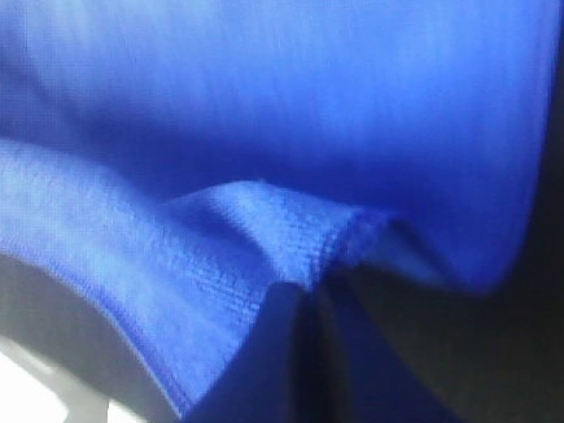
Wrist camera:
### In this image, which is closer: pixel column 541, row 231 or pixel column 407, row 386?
Pixel column 407, row 386 is the nearer one.

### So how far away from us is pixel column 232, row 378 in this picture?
I'd estimate 86mm.

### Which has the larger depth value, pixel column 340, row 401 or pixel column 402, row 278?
Probably pixel column 402, row 278.

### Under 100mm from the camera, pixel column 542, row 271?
no

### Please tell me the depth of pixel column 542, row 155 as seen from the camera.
Approximately 153mm.

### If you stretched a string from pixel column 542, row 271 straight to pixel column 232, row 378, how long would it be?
My estimate is 104mm.

